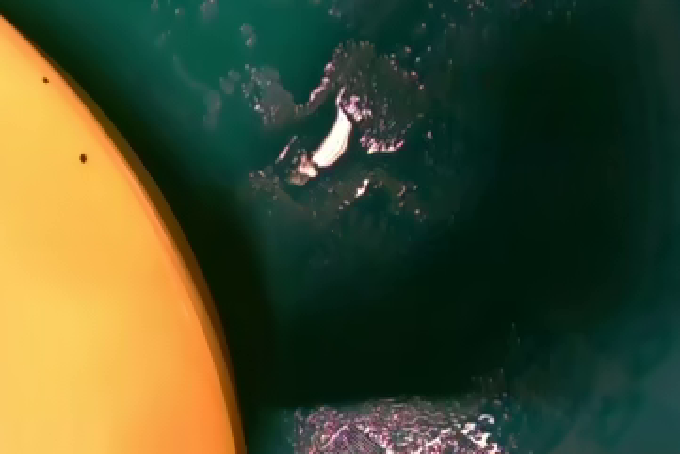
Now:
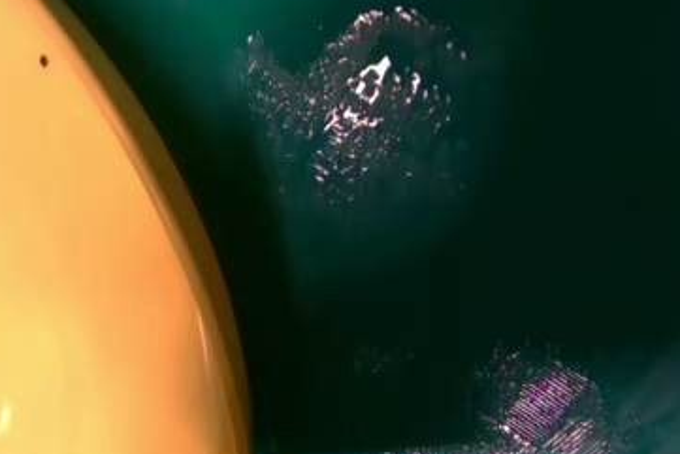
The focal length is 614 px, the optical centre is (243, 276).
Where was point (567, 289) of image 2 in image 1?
[489, 387]
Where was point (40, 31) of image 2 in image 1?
[85, 133]
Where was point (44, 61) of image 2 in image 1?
[83, 158]
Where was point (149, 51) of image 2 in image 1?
[177, 161]
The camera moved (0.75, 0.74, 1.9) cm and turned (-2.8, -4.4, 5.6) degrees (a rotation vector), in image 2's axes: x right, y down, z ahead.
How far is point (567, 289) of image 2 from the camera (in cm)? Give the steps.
Match in image 1: (489, 387)
Lens distortion: small
With the camera's turn undone = (489, 387) rotated by (2.8, 4.4, -5.6) degrees = (552, 332)
Shift in y = 332 - 289 = 43 px
Pixels from centre = 332 - 276 = 56 px
Depth = (focal length * move down - pixels from centre * move ahead) / shift = (614 * 0.74 - 56 * 1.9) / 43 = (454.36 - 106.4) / 43 = 347.96 / 43 = 8.1 cm
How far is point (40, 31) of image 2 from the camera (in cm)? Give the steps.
Match in image 1: (85, 133)
Lens distortion: small
With the camera's turn undone = (85, 133) rotated by (2.8, 4.4, -5.6) degrees = (118, 118)
Shift in y = 118 - 31 = 87 px
Pixels from centre = 118 - 276 = -158 px
Depth = (focal length * move down - pixels from centre * move ahead) / shift = (614 * 0.74 - (-158) * 1.9) / 87 = (454.36 - (-300.2)) / 87 = 754.56 / 87 = 8.7 cm
